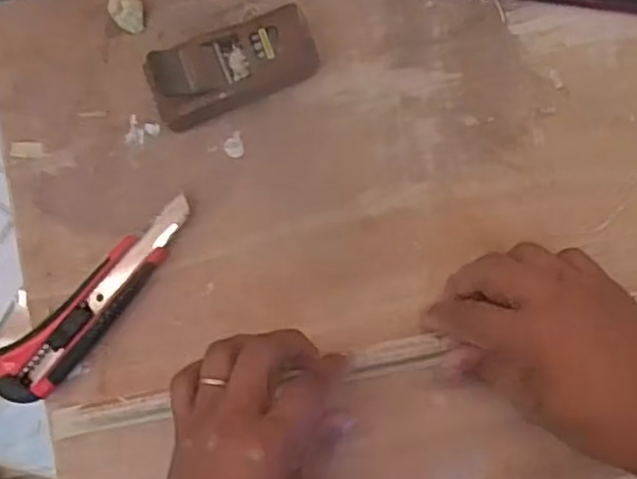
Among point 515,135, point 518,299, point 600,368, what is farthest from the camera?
point 515,135

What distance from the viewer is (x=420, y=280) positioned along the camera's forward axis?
440 millimetres

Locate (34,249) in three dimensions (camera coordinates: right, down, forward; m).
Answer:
(-0.189, 0.007, 0.466)

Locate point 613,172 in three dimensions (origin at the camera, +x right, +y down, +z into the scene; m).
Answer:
(0.183, -0.042, 0.438)

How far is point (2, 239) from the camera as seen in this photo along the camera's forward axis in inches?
19.13

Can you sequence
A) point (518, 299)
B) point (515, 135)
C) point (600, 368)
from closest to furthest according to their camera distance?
point (600, 368)
point (518, 299)
point (515, 135)

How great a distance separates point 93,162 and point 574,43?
1.053 feet

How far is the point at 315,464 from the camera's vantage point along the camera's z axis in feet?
1.260

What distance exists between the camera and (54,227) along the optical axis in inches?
18.36

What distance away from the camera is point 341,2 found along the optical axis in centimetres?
46.2

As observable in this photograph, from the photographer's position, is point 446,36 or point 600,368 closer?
point 600,368

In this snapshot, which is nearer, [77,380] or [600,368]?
[600,368]

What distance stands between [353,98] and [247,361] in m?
0.186

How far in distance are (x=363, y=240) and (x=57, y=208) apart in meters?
0.205

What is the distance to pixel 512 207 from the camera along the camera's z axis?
0.442m

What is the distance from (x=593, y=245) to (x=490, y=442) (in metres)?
0.136

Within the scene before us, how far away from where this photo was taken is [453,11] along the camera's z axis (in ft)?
1.493

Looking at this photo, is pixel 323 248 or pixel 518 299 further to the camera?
pixel 323 248

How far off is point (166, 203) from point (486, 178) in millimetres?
207

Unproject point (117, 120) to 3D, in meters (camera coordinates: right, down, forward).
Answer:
(-0.136, -0.080, 0.473)

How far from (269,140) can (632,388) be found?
260 mm

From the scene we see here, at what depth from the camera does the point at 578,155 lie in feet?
1.446

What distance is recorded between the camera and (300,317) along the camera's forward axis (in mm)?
447
